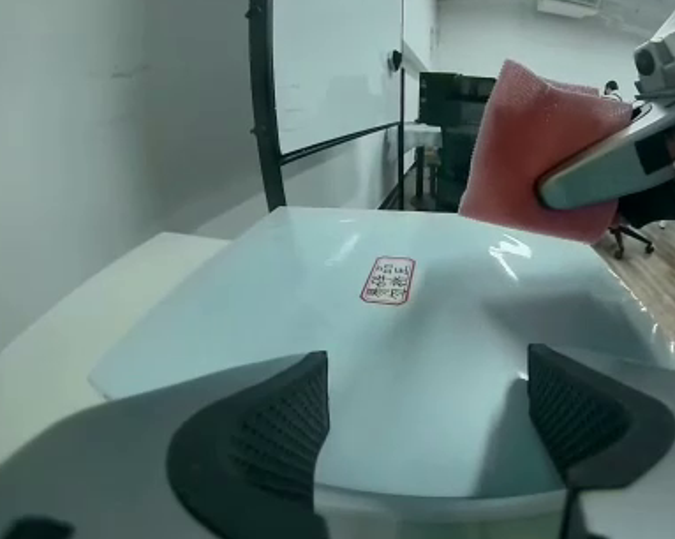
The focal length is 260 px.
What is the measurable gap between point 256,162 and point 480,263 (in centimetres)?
84.7

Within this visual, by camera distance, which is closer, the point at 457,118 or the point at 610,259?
the point at 610,259

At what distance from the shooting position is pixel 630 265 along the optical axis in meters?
0.99

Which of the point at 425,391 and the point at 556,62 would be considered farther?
the point at 556,62

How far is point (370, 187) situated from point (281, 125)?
5.244 ft

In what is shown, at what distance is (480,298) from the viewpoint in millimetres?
142

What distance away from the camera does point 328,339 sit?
5.50 inches

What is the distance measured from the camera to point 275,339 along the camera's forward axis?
0.14 metres

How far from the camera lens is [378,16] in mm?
757

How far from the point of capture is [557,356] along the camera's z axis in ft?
0.20

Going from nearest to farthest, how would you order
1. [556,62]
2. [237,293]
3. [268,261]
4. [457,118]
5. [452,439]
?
[452,439] → [237,293] → [268,261] → [457,118] → [556,62]

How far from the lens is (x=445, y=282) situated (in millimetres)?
162

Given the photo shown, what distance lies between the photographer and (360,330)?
0.14 m

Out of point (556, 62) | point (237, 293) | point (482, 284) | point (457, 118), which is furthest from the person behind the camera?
point (556, 62)

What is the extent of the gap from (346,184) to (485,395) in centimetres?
154.6

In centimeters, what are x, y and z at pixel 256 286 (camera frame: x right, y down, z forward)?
(-5.4, 1.2, 18.6)

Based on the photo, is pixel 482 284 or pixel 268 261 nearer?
pixel 482 284

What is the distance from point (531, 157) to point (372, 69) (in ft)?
3.28

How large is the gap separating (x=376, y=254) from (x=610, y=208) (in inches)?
6.54

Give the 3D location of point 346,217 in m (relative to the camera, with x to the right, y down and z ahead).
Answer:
(0.008, -0.053, 0.270)

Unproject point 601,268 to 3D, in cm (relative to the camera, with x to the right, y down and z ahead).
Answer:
(19.2, 0.7, 13.4)

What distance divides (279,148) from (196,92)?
0.34m

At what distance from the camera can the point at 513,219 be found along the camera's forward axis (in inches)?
5.22
